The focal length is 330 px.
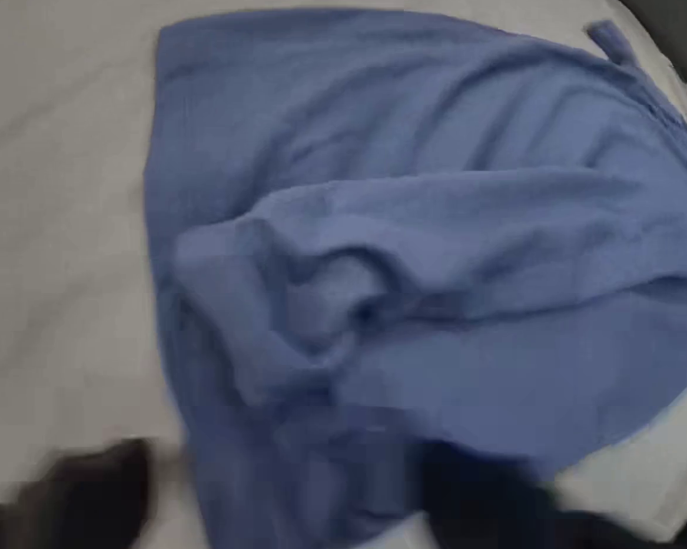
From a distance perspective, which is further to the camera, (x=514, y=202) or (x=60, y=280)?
(x=514, y=202)

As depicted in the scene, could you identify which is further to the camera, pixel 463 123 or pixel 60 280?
pixel 463 123

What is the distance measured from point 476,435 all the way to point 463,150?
0.150 metres

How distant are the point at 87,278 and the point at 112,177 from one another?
0.161ft

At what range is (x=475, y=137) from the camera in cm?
17.7

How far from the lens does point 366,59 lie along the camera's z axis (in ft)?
0.538

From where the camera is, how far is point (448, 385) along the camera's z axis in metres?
0.151

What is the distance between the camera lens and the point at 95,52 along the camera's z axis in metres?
0.149

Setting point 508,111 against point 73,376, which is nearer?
point 73,376

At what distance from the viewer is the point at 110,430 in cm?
10.5

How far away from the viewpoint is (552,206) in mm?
171

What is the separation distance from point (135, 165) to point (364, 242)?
113 mm

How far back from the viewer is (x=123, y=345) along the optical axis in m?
0.113

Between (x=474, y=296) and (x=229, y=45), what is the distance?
19.3 cm

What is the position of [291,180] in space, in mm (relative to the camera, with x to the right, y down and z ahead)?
(-24, -46, 156)

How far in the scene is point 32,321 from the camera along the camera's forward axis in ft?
0.341

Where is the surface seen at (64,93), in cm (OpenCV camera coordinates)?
(-16.3, -11.6, 13.5)

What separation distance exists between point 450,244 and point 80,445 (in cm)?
19.1

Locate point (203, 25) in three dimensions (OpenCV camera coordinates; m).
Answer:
(-0.081, -0.162, 0.162)

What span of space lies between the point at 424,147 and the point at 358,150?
3.7cm

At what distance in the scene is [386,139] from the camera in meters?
0.169
